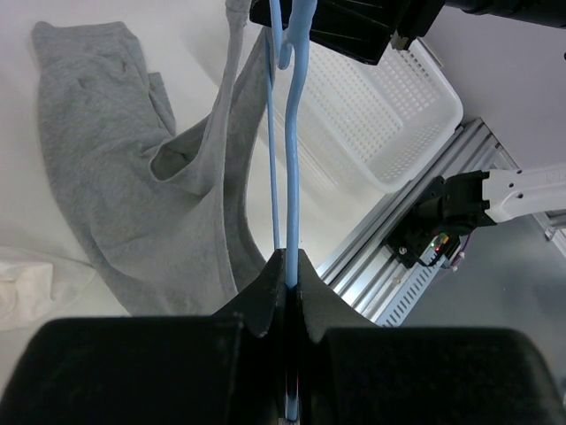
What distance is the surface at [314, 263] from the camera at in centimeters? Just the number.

53.6

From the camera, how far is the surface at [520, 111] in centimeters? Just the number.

69.8

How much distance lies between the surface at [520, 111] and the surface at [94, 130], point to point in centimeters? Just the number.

77.8

